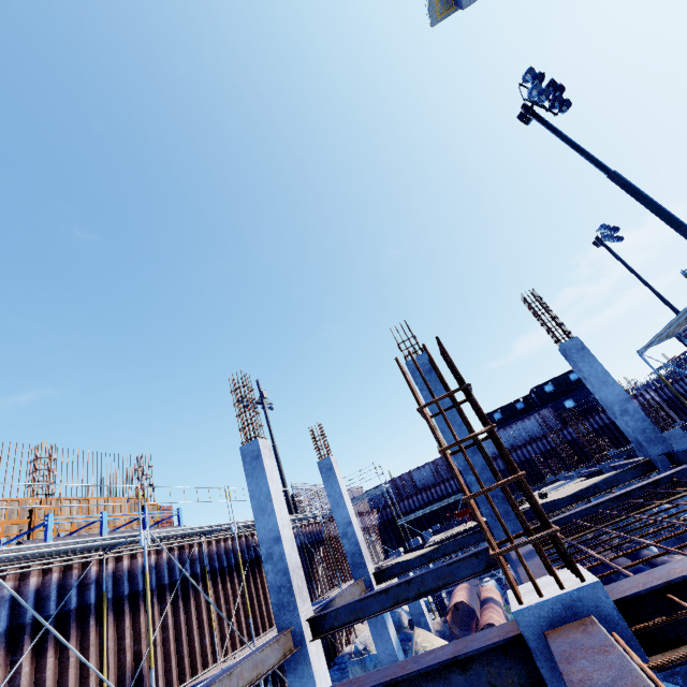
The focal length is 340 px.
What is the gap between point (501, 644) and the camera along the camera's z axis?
8.15ft

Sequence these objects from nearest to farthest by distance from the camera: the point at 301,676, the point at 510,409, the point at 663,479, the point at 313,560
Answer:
1. the point at 663,479
2. the point at 301,676
3. the point at 313,560
4. the point at 510,409

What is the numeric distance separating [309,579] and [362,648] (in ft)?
16.4

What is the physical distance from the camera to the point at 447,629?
1639 centimetres

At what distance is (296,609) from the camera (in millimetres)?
7344

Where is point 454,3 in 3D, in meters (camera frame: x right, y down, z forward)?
(13.62, -41.66, 42.12)

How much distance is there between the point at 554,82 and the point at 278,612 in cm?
2228

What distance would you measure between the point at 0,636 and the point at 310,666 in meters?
6.75

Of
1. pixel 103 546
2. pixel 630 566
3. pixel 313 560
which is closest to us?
pixel 630 566

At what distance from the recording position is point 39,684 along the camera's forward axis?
25.0 feet

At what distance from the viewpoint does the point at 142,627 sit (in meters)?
10.0

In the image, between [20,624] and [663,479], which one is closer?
[663,479]

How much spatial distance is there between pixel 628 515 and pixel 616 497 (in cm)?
179

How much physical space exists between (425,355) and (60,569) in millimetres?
11032

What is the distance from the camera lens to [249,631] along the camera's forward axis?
44.2 ft

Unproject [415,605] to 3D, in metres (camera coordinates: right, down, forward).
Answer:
(3.13, 11.34, 14.84)

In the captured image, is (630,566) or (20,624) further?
(20,624)

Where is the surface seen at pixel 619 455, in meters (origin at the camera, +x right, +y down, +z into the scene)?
(18.06, 7.33, 22.44)

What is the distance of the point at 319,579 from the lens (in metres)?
19.7

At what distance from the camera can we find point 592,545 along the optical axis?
439 cm

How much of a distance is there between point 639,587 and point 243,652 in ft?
45.9

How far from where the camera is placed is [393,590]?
23.2 feet

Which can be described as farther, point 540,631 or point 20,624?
point 20,624
